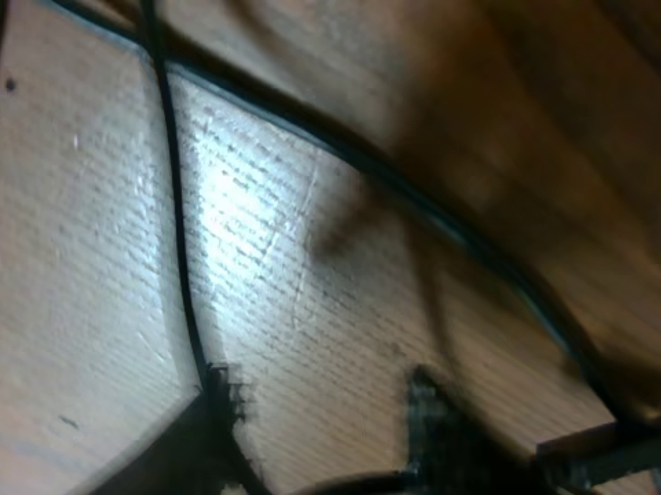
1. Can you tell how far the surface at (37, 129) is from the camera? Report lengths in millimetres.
Roughly 107mm from the viewpoint.
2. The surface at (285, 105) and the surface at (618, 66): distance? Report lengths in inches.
It's about 2.5in.
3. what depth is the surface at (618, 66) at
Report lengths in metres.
Its depth is about 0.085m.
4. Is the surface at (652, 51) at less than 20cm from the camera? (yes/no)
Yes.
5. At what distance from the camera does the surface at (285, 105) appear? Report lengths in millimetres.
Close to 96mm.
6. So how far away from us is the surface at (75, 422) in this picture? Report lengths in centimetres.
16.3cm, roughly.
